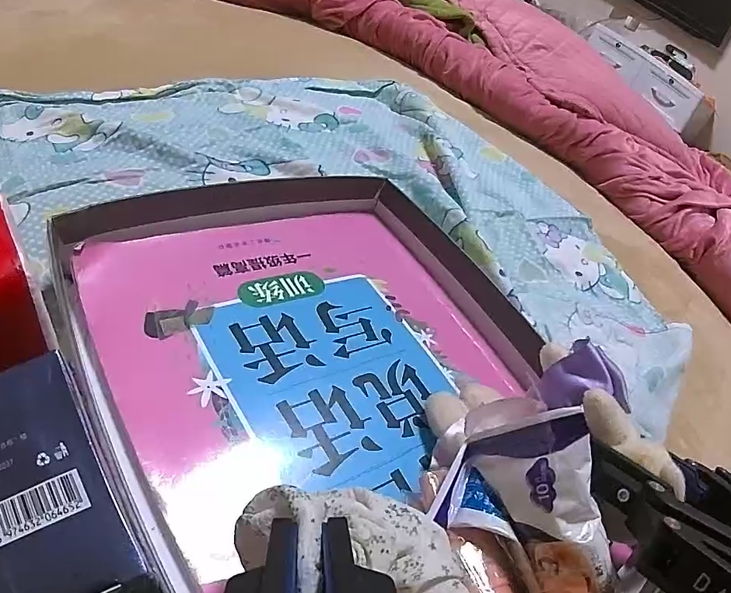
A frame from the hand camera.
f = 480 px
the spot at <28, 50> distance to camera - 476 mm
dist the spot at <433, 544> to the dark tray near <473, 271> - 193 mm
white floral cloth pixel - <396, 551>
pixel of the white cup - not in the image
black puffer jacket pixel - not in view
